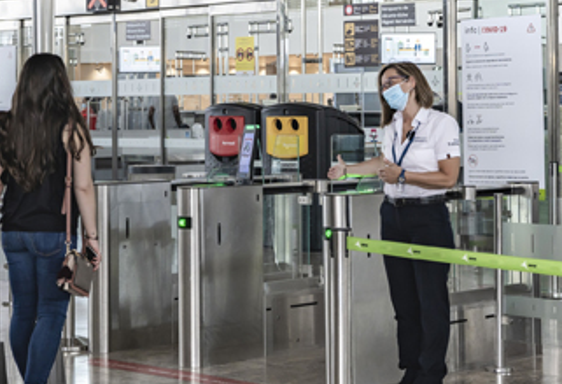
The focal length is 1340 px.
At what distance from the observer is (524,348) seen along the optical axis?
7.79m

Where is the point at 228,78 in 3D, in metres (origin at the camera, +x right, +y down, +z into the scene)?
(-0.56, -1.20, 14.15)

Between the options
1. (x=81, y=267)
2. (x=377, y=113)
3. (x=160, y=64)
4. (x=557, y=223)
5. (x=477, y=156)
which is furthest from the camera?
(x=160, y=64)

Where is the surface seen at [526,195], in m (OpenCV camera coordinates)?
(1.37, 0.02, 7.50)

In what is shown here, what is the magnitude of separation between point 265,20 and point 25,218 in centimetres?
869

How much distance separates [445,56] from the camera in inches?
353

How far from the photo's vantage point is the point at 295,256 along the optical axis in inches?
317

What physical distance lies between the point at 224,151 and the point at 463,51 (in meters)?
1.89

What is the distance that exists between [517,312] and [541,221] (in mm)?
798

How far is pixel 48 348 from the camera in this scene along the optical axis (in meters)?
5.69

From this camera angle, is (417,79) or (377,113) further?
(377,113)

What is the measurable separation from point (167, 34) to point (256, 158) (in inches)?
223

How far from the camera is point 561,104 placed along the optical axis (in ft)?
30.6

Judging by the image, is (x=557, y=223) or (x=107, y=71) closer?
(x=557, y=223)

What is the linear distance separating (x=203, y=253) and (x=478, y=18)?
8.30 ft

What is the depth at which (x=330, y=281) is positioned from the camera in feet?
16.5

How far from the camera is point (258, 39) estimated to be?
1405 cm

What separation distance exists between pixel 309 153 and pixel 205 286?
1.60 metres

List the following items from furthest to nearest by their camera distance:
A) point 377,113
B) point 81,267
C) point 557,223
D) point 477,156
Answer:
point 377,113, point 477,156, point 557,223, point 81,267

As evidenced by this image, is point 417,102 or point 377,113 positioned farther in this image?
point 377,113

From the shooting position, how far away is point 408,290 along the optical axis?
6.56 meters

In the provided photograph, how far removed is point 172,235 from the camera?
8.34 metres

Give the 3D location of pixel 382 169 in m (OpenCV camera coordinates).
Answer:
(0.49, -0.11, 6.44)
